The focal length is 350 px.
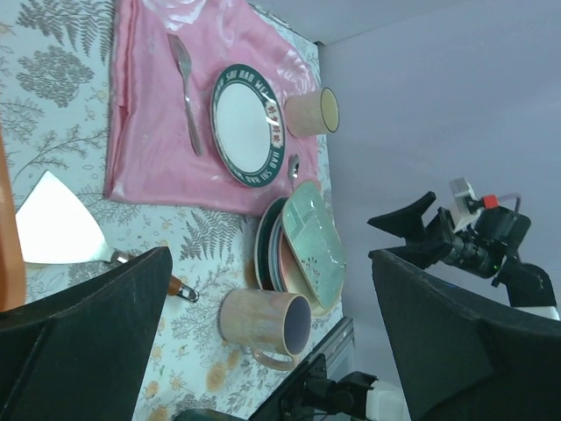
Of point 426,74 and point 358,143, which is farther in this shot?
point 358,143

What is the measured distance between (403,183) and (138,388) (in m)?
0.820

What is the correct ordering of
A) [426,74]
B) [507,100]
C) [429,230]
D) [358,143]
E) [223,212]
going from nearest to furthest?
[223,212], [429,230], [507,100], [426,74], [358,143]

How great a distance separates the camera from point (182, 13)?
0.464 meters

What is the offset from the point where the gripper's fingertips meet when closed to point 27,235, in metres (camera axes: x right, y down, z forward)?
(-0.222, 0.002, 0.159)

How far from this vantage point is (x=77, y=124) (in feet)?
1.153

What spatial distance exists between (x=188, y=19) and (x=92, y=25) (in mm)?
147

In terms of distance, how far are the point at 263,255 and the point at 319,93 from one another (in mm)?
329

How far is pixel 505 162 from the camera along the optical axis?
721 millimetres

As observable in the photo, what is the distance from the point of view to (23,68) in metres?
0.312

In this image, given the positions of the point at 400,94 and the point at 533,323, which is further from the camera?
the point at 400,94

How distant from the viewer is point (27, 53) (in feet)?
1.033

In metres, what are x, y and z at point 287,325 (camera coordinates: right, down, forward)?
(0.020, 0.166, 0.510)

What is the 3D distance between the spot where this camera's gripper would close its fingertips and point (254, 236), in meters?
0.454

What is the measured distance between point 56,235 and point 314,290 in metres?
0.396

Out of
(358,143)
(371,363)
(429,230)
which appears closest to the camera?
(429,230)

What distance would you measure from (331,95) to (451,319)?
0.672 meters

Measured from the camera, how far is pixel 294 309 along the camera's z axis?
0.511 meters

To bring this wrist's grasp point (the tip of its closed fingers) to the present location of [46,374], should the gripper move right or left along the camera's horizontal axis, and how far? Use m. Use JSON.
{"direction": "left", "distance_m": 0.045}

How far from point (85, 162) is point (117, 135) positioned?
1.82 inches

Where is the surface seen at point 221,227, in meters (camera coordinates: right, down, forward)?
(-0.080, 0.021, 0.530)

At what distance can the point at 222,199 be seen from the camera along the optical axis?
20.32 inches

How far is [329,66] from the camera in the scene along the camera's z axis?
90.0cm

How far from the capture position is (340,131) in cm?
90.6

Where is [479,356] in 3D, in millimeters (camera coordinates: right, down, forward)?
(44, 30, 72)

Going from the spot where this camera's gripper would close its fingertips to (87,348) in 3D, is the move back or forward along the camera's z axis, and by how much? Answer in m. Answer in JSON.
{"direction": "back", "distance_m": 0.065}

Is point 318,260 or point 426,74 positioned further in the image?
point 426,74
